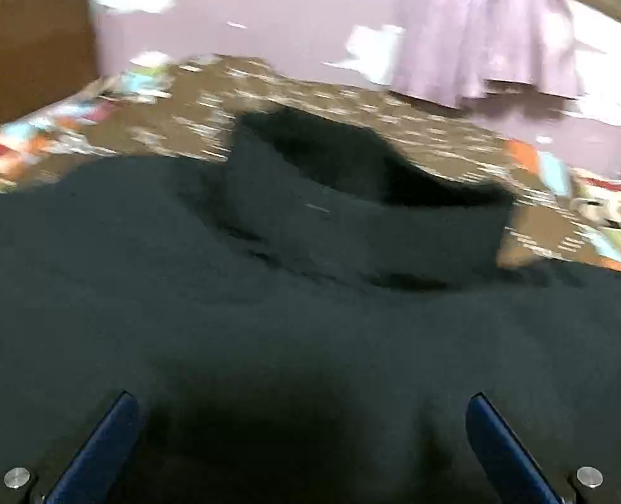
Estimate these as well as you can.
Which is farther out, pixel (x=218, y=92) or pixel (x=616, y=360)? Answer: Pixel (x=218, y=92).
How far do you reckon pixel (x=23, y=249) is from pixel (x=373, y=292)? Answer: 227 millimetres.
Can you see the curtains? Reply YES or NO. Answer: YES.
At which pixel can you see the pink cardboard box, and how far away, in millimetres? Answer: This image doesn't seem to have a pink cardboard box in it.
